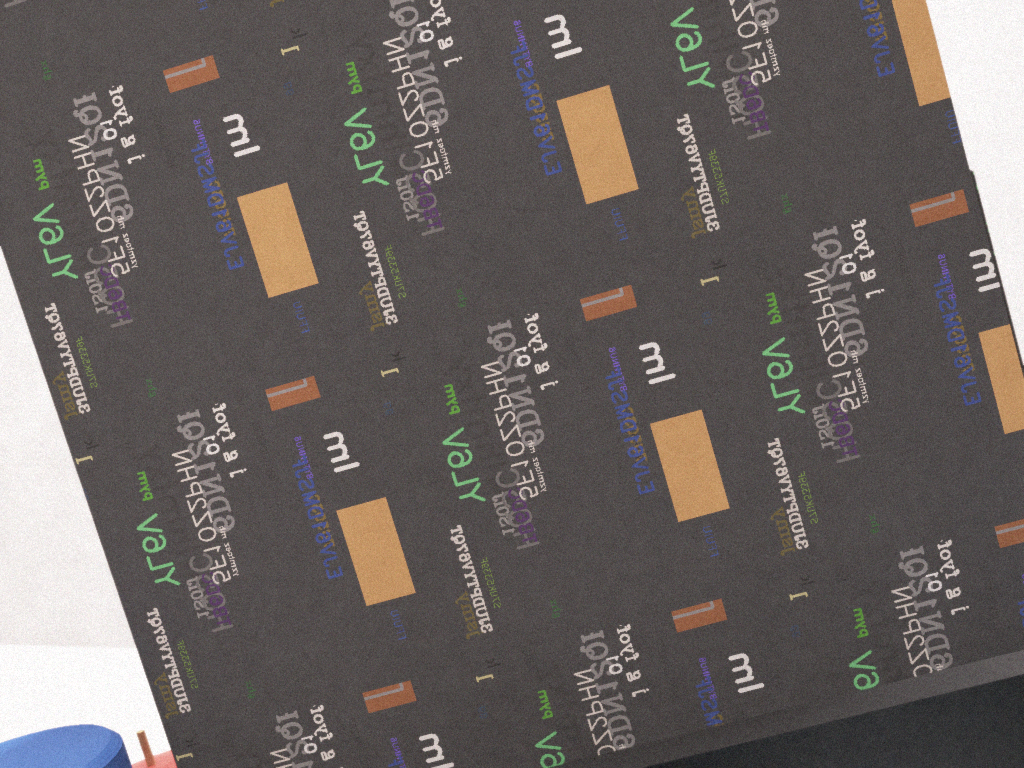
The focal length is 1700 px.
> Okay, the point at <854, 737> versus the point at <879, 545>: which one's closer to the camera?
The point at <854, 737>.
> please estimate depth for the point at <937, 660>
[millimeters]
353 mm.
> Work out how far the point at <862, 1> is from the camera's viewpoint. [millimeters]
333 mm.
